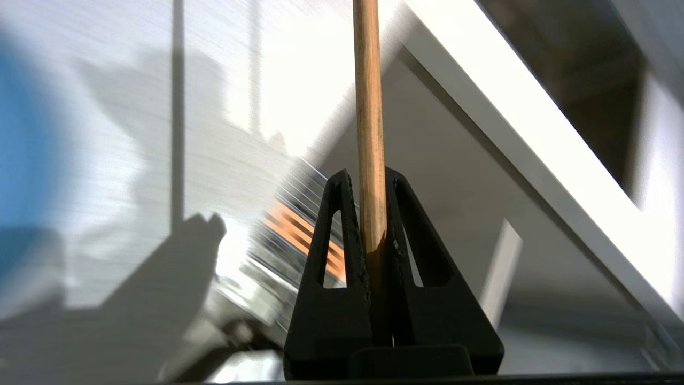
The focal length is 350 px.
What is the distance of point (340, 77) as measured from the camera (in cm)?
31.0

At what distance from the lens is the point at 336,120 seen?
11.82 inches

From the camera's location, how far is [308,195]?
0.28 meters

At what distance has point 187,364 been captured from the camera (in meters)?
0.22
